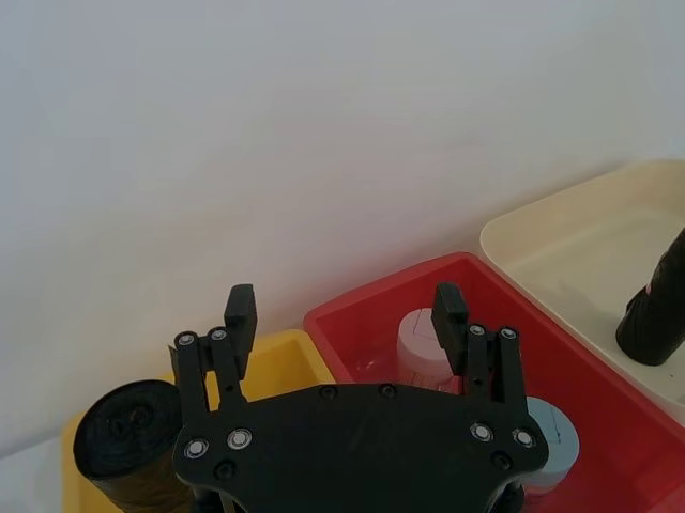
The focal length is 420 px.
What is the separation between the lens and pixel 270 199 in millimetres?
315

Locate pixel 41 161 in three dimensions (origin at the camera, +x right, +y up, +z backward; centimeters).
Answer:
(-16.3, 5.2, -22.6)

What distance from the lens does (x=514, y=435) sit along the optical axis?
0.344 ft

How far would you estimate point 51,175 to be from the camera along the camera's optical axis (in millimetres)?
232

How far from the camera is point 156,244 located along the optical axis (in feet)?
0.94

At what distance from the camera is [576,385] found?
32.7 centimetres

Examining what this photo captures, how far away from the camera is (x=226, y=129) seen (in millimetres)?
271

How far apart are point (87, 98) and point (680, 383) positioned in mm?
518

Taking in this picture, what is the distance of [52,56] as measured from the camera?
0.678 ft

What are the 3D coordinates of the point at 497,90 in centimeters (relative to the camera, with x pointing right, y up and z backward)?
(14.0, 15.1, -37.7)

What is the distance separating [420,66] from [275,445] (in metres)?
0.30

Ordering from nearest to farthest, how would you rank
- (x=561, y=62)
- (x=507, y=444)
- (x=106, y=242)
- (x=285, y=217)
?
(x=507, y=444), (x=106, y=242), (x=285, y=217), (x=561, y=62)

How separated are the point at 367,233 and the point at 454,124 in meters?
0.12

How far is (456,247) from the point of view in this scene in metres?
0.47

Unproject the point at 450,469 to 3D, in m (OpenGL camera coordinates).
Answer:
(0.024, -0.048, -0.094)

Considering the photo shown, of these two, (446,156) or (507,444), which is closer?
(507,444)

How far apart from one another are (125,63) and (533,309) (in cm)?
34.0

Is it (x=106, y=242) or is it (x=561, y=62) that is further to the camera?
(x=561, y=62)

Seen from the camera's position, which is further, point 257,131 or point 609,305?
point 609,305

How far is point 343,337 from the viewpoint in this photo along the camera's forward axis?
14.58 inches

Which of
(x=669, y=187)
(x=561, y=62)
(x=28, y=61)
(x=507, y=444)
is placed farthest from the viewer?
(x=669, y=187)

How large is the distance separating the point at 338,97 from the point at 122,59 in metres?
0.14

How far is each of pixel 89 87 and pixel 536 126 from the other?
0.40 metres
